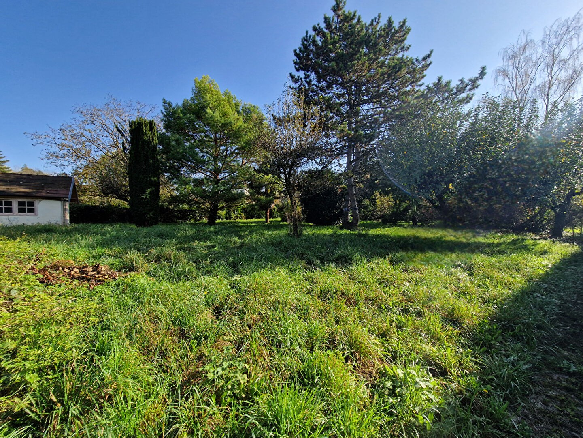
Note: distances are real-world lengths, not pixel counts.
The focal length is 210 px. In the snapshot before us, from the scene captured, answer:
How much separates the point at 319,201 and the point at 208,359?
11.5m

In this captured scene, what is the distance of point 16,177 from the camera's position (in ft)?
41.1

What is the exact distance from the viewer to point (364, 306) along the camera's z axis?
108 inches

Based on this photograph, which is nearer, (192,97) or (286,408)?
(286,408)

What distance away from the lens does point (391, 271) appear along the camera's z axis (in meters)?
3.87

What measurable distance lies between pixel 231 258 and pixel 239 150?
9556 millimetres

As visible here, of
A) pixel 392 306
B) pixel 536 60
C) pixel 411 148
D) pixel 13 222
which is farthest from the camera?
pixel 536 60

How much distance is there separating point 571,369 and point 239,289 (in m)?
3.55

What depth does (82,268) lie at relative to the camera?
321cm

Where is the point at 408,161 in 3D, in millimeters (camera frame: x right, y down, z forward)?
(3740, -1847, 6613)

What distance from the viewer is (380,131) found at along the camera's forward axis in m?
9.56

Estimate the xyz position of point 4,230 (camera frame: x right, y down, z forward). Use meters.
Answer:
(-8.38, 0.34, 6.03)

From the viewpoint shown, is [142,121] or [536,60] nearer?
[142,121]

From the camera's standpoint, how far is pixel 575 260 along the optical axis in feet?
15.8

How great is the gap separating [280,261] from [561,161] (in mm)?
8342

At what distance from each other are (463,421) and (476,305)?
196 cm

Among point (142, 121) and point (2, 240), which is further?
point (142, 121)

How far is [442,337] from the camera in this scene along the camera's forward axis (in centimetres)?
217

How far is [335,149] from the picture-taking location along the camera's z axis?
9.31m

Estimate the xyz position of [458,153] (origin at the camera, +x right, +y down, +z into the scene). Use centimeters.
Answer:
(493, -194, 608)

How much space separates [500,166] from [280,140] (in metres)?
6.60

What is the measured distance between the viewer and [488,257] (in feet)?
16.0

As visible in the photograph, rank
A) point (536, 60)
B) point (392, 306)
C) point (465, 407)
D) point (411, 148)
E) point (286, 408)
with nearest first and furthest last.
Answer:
point (286, 408)
point (465, 407)
point (392, 306)
point (411, 148)
point (536, 60)
